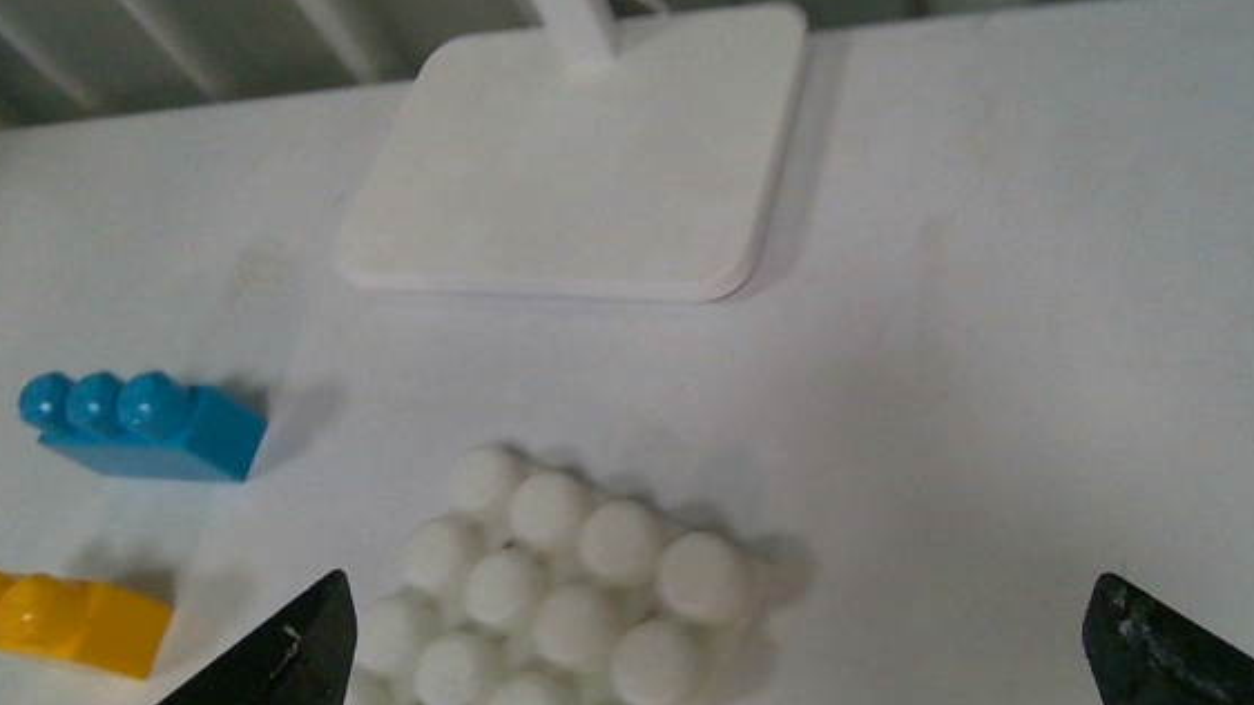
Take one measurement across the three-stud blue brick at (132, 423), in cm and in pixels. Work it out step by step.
True size ≈ 10.8 cm
Edge pixels: (22, 418), (263, 429)
Apparent size = √((263 − 22)² + (429 − 418)²) = 241 px
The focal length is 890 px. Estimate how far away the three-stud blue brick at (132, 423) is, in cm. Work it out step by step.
Distance from the camera = focal length × true size / apparent size = 890 × 10.8 / 241 = 39.9 cm
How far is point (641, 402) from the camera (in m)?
0.370
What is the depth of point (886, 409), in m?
0.331
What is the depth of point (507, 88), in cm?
48.2
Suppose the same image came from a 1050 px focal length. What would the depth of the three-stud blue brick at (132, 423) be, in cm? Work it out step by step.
Distance from the camera = focal length × true size / apparent size = 1050 × 10.8 / 241 = 47.1 cm
